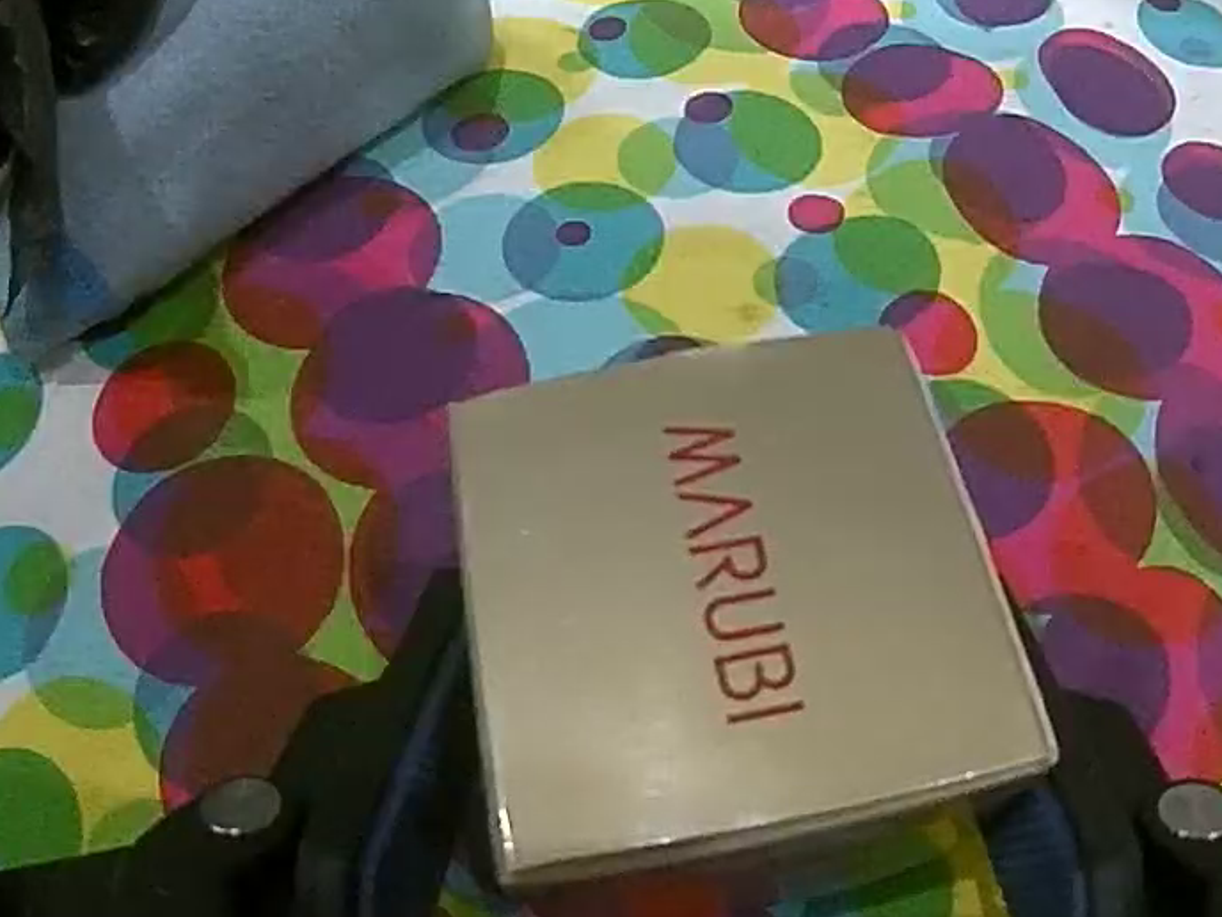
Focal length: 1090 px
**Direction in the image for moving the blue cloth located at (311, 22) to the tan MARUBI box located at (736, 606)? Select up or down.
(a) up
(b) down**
b

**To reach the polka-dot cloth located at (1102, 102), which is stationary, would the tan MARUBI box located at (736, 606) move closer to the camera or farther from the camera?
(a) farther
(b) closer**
a

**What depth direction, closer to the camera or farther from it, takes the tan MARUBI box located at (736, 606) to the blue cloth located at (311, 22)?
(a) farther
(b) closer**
a

